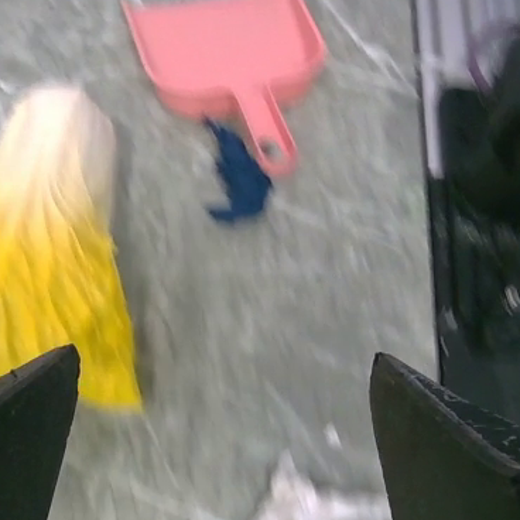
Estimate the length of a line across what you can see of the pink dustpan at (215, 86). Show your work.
Actual size ≈ 12.1 cm
Endpoints: (158, 94), (318, 72)
Size in the image = sqrt((318 - 158)^2 + (94 - 72)^2) = 162 px
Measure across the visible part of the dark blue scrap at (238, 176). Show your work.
Actual size ≈ 6.3 cm
Endpoints: (237, 136), (240, 220)
Size in the image = sqrt((240 - 237)^2 + (220 - 136)^2) = 84 px
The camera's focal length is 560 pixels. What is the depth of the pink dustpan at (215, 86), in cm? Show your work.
Distance = focal length * actual size / size in the image = 560 * 12.1 / 162 = 41.8 cm
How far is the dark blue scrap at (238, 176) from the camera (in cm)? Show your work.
Distance = focal length * actual size / size in the image = 560 * 6.3 / 84 = 42.0 cm
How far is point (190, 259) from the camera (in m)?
0.385
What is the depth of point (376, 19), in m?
0.473
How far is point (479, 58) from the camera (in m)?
0.467
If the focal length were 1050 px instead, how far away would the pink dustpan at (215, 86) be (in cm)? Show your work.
Distance = focal length * actual size / size in the image = 1050 * 12.1 / 162 = 78.4 cm
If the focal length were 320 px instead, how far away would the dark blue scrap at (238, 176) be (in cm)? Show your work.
Distance = focal length * actual size / size in the image = 320 * 6.3 / 84 = 24.0 cm
